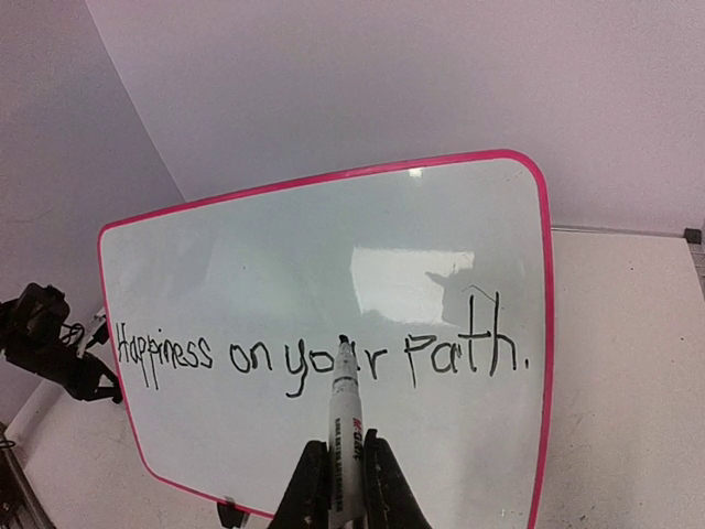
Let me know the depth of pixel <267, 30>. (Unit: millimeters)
514
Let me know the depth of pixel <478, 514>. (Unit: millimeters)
237
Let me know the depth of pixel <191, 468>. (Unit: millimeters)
347
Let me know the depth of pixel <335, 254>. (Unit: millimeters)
247
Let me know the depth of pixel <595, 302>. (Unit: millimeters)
402
